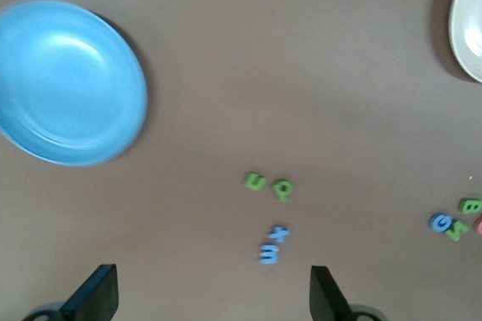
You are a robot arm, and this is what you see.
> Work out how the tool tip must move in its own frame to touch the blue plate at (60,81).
Left: 212 mm, up: 140 mm, forward: 262 mm
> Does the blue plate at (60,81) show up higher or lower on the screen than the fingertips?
Higher
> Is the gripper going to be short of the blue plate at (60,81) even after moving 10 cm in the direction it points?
Yes
